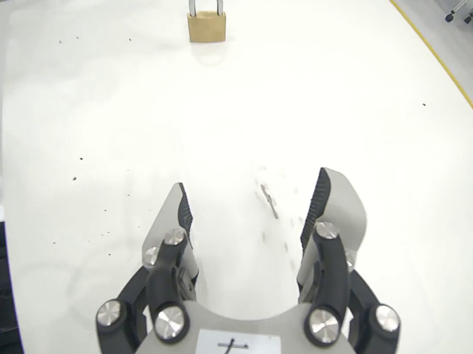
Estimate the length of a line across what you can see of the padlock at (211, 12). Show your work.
Real size ≈ 4.3 cm
Endpoints: (188, 12), (224, 12)
Size in the image = 224 - 188 = 36 px
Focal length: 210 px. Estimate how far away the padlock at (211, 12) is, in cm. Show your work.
Depth = focal length · real size / size in the image = 210 · 4.3 / 36 = 25.1 cm
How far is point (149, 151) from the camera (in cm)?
20.9
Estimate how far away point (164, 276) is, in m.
0.072
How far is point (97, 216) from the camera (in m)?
0.185
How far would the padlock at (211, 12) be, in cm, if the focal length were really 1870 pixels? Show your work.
Depth = focal length · real size / size in the image = 1870 · 4.3 / 36 = 223.4 cm
